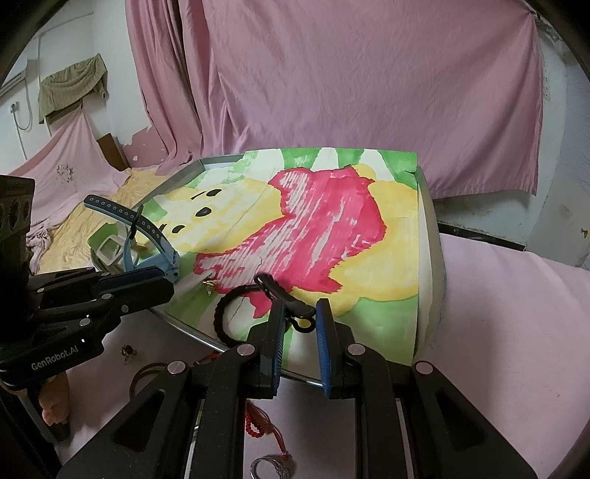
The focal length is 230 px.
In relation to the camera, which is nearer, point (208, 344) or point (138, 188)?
point (208, 344)

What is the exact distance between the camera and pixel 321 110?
74.5cm

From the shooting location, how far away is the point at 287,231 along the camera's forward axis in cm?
21.5

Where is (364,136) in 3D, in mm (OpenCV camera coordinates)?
(256, -426, 761)

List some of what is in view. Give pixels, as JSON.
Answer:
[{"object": "black hair tie", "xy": [228, 317]}, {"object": "black chain clip", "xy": [283, 294]}]

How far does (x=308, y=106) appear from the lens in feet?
2.449

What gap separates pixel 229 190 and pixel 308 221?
13.7 cm

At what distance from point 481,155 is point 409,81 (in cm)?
38.0

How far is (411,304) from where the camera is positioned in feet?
0.437

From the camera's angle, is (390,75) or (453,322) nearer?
(453,322)

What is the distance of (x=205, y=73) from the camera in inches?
29.48

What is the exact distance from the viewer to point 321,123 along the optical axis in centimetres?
77.6

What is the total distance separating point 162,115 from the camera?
1225mm

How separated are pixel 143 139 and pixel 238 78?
1.427 m

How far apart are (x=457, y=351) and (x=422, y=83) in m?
0.856

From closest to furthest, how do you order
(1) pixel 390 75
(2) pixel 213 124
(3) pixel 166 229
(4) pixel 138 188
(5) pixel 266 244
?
(5) pixel 266 244
(3) pixel 166 229
(1) pixel 390 75
(2) pixel 213 124
(4) pixel 138 188

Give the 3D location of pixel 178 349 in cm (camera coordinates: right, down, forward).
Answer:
(-8.6, 7.3, 13.7)

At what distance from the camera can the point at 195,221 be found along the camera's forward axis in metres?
0.253
